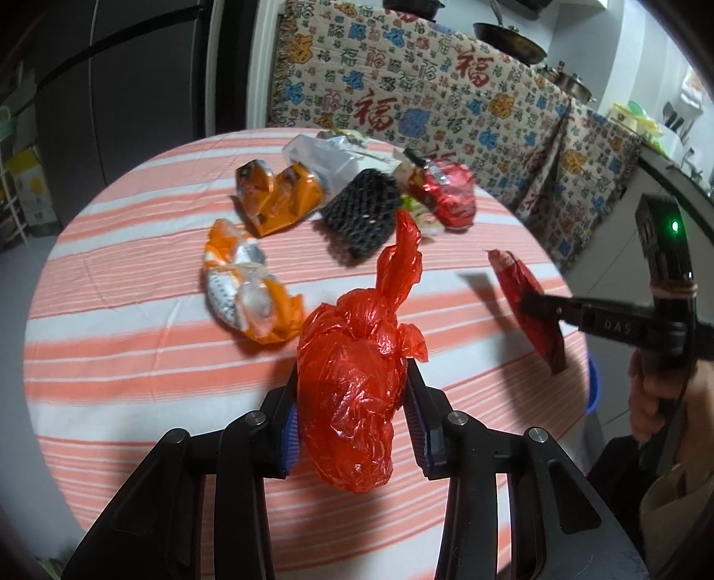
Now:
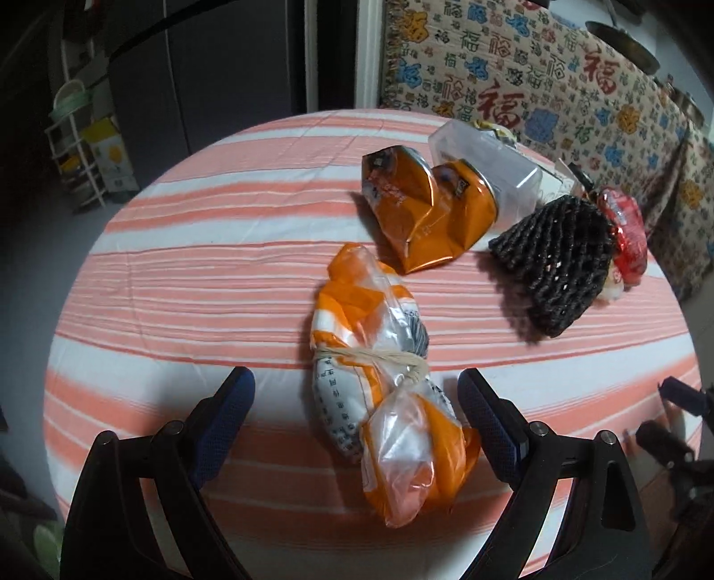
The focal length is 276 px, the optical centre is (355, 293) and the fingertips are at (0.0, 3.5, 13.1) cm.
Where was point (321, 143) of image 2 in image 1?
[213, 163]
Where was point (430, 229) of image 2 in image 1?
[278, 210]
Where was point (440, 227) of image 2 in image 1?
[284, 207]
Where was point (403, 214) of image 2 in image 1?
[255, 201]
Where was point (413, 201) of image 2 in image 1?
[260, 192]
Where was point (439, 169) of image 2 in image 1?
[287, 171]
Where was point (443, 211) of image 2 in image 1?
[286, 197]
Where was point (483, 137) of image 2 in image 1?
[321, 143]
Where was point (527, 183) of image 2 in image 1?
[345, 168]
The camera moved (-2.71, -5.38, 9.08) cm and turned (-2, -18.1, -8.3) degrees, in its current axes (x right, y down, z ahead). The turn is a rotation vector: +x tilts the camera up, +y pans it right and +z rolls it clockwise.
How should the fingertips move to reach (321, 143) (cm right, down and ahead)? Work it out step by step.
Same point in image 1: (213, 163)
Lens distortion: too large to triangulate
Estimated depth ~ 26.9 cm
Right of the camera ~ -3.7 cm
Down from the camera ~ -16.5 cm
Offset = (right, down, depth) - fingertips = (-3.7, -16.5, 26.9) - (0.0, 3.5, 13.1) = (-3.7, -20.0, 13.8) cm
If I closed now, would that point be between the fingertips? no
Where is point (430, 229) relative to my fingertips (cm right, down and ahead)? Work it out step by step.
Same point in image 1: (278, 210)
Lens distortion: too large to triangulate
Estimated depth ~ 14.7 cm
Right of the camera ~ 4.2 cm
Down from the camera ~ -3.6 cm
Offset = (right, down, depth) - fingertips = (4.2, -3.6, 14.7) - (0.0, 3.5, 13.1) = (4.2, -7.1, 1.6) cm
If I closed now, would that point be between the fingertips? no
